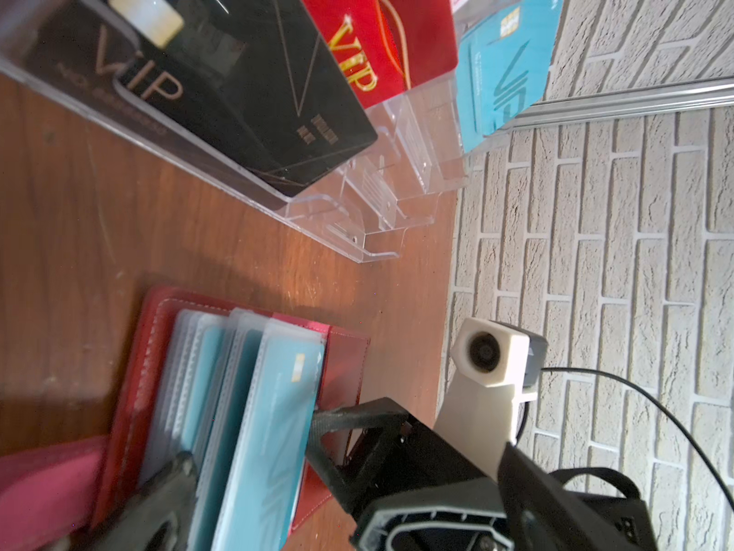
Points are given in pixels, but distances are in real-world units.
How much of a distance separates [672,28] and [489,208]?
1.159 feet

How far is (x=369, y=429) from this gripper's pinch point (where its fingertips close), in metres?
0.103

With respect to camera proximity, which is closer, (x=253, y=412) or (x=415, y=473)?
(x=253, y=412)

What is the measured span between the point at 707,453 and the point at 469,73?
2.524 ft

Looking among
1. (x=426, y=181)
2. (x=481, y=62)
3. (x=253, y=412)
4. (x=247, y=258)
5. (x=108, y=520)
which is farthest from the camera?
(x=426, y=181)

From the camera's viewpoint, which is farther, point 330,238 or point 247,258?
point 330,238

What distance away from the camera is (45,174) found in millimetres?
68

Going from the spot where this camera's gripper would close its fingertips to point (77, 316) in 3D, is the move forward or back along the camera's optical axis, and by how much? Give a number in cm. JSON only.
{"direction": "back", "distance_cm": 1.7}

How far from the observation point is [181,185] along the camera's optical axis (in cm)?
10.0

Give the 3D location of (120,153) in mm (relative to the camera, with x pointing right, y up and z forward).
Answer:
(-69, 32, 83)

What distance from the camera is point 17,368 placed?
0.064m

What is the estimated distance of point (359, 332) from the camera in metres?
0.246

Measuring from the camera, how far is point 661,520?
57.4 cm

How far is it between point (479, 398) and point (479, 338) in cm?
3.4

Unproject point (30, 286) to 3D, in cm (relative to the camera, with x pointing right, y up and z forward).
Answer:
(-7.8, -0.2, 6.6)

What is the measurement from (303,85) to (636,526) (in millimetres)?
260

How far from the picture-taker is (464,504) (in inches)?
5.08

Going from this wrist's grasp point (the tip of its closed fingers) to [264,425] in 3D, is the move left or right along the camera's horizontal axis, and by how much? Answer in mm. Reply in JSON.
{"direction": "left", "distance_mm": 28}

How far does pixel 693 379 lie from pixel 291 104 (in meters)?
0.802

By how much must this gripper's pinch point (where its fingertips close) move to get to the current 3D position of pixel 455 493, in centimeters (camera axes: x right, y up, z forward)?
(4.4, -3.3, 4.1)

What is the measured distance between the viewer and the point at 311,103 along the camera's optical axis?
98 millimetres

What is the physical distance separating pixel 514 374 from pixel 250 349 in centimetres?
14.3

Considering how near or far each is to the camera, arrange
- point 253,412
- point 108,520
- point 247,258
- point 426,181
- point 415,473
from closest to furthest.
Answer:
1. point 108,520
2. point 253,412
3. point 247,258
4. point 415,473
5. point 426,181

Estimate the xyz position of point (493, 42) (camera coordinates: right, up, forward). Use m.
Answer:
(0.058, 0.100, 0.151)

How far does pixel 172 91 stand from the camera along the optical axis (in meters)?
0.078

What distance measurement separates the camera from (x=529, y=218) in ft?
2.311

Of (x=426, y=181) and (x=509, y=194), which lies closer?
(x=426, y=181)
